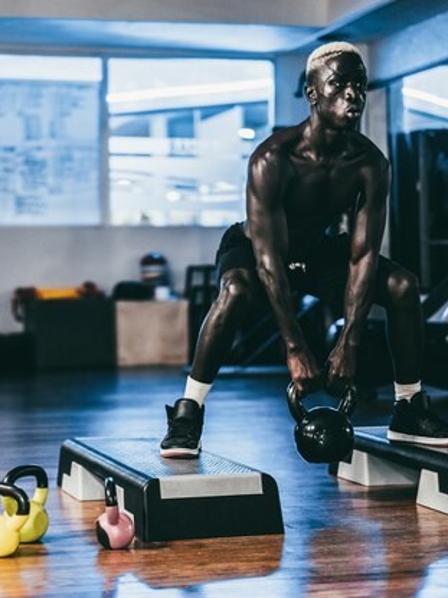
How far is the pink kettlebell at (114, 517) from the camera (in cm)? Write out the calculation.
Opposite edges: (111, 477), (111, 549)
Actual size ≈ 15.8 cm
Size in pixels = 549 - 477 = 72 px
Focal length ≈ 1190 px
Distance from the camera = focal length × actual size / size in pixels = 1190 × 15.8 / 72 = 261.1 cm
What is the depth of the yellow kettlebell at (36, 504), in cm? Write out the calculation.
Opposite edges: (25, 464), (26, 543)
Actual size ≈ 18.0 cm
Size in pixels = √((26 - 25)² + (543 - 464)²) = 79 px
Distance from the camera = focal length × actual size / size in pixels = 1190 × 18.0 / 79 = 271.1 cm
